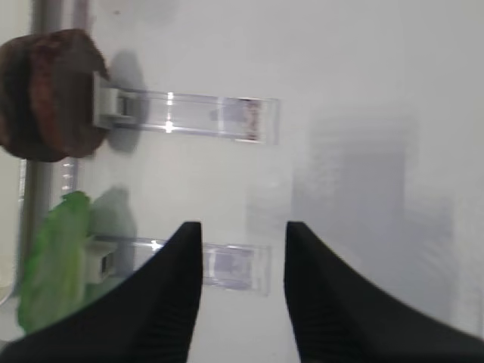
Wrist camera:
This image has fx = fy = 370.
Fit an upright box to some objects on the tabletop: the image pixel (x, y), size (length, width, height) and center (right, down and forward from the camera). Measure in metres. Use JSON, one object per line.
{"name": "clear plastic holder", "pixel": [248, 119], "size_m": [0.135, 0.037, 0.045], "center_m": [-0.038, -0.054, 0.287]}

